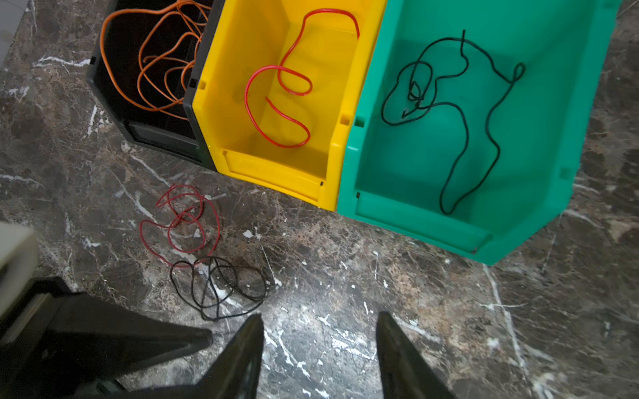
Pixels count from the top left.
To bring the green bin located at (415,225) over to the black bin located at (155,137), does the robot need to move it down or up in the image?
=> up
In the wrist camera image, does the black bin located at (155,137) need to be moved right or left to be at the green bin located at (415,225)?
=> right
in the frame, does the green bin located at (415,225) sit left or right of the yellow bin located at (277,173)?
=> right
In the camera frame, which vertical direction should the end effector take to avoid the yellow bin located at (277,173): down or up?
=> down
